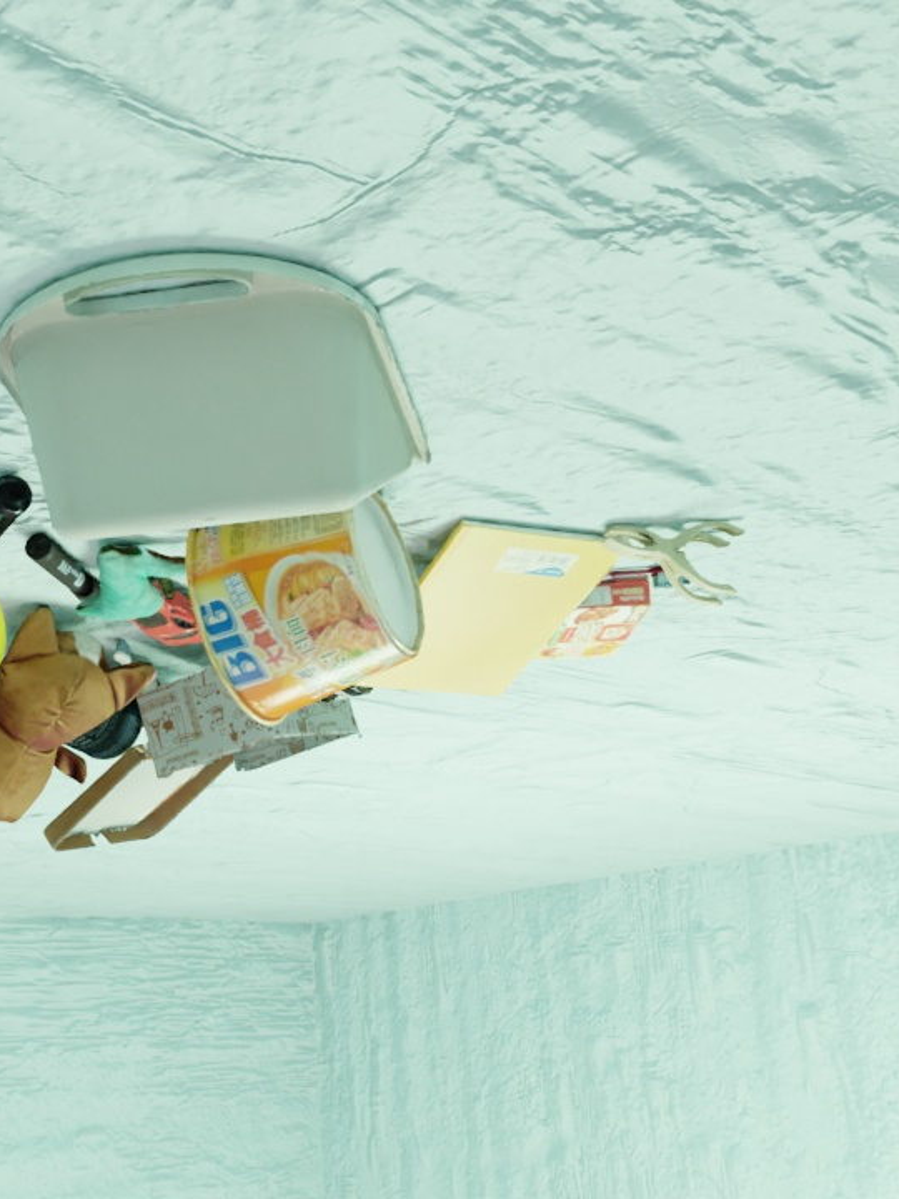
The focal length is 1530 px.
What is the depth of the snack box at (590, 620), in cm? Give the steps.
Edges: (541, 656), (652, 573)
Physical size across the line of sight ≈ 11.7 cm
Apparent size = √((652 − 541)² + (656 − 573)²) = 139 px
Distance from the camera = focal length × physical size / apparent size = 1530 × 11.7 / 139 = 128.8 cm
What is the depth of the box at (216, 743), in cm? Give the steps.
Edges: (49, 841), (344, 694)
Physical size across the line of sight ≈ 29.7 cm
Apparent size = √((344 − 49)² + (841 − 694)²) = 330 px
Distance from the camera = focal length × physical size / apparent size = 1530 × 29.7 / 330 = 137.7 cm
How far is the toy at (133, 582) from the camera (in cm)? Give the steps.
Edges: (79, 611), (184, 564)
Physical size across the line of sight ≈ 8.4 cm
Apparent size = √((184 − 79)² + (611 − 564)²) = 115 px
Distance from the camera = focal length × physical size / apparent size = 1530 × 8.4 / 115 = 111.8 cm
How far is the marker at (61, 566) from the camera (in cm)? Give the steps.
Edges: (28, 536), (95, 594)
Physical size across the line of sight ≈ 6.5 cm
Apparent size = √((95 − 28)² + (594 − 536)²) = 89 px
Distance from the camera = focal length × physical size / apparent size = 1530 × 6.5 / 89 = 111.7 cm
